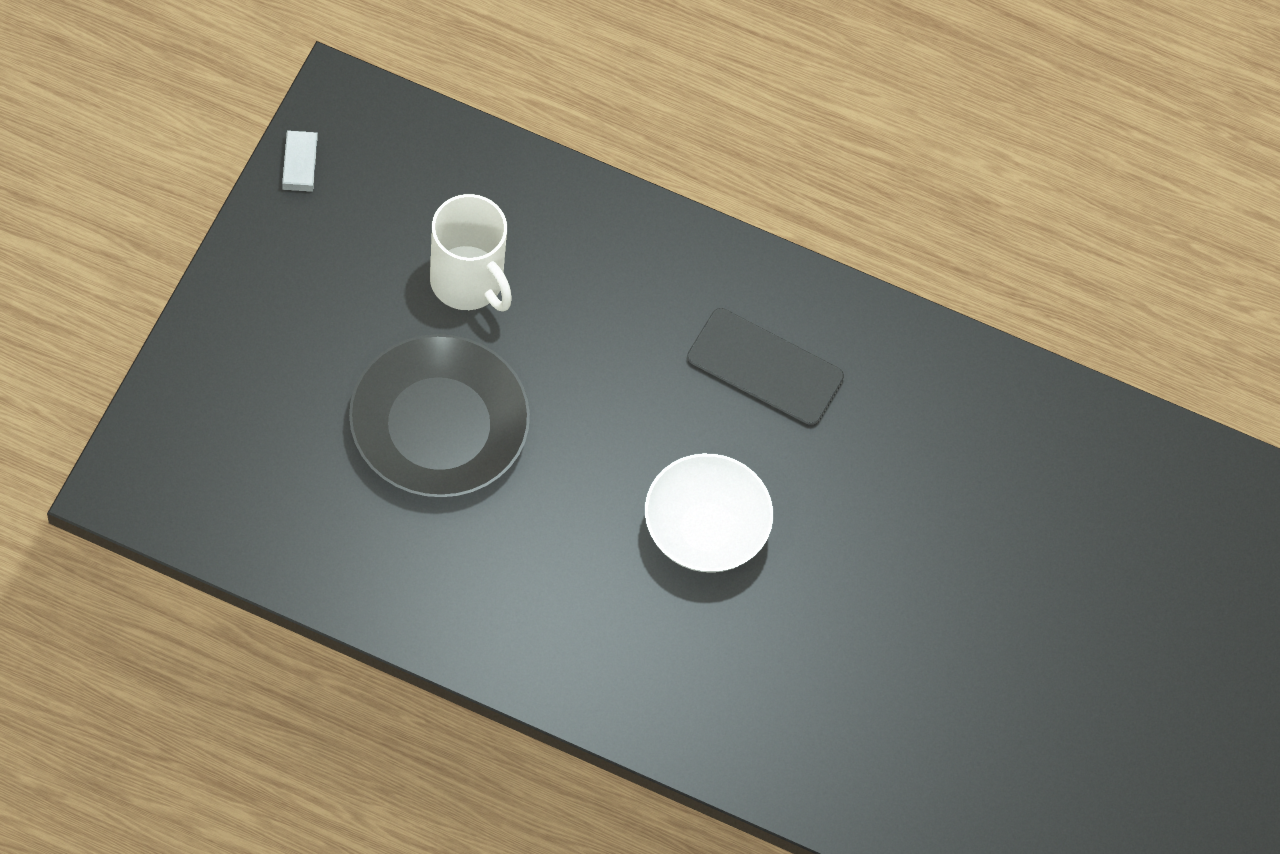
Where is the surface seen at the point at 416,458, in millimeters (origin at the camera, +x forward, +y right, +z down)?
(3810, -233, 33)

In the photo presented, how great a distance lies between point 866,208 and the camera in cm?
480.3

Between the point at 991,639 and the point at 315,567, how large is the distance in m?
0.702

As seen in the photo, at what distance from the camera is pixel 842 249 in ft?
15.665

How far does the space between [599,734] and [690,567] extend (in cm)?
19.5

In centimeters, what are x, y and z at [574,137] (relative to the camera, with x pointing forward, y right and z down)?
(481.7, -8.6, -38.2)

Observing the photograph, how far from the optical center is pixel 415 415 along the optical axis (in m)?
3.831

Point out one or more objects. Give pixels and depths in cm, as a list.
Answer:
- bowl (708, 512): 380.8 cm
- plate (439, 415): 383.3 cm

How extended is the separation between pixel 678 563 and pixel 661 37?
132.8 cm

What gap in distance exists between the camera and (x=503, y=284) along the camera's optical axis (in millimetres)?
3805

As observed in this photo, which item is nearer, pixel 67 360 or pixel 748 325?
pixel 748 325

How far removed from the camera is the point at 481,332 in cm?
388.2

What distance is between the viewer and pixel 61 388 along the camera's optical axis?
15.118ft

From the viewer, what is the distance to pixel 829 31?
16.127 feet

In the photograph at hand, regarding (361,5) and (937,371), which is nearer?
(937,371)

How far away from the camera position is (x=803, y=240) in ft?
15.670

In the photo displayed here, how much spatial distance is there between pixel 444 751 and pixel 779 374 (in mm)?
817
